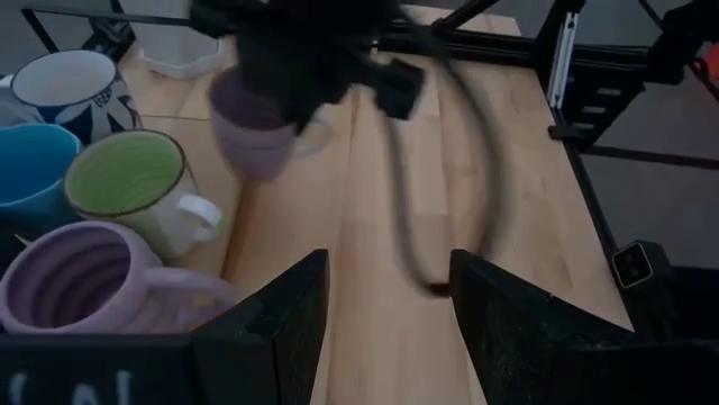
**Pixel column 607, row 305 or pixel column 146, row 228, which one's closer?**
pixel column 146, row 228

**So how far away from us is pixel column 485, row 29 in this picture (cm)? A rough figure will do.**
75

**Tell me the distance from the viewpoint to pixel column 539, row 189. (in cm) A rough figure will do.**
52

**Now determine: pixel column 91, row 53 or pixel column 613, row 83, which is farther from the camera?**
pixel column 613, row 83

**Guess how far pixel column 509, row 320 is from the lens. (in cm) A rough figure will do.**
7

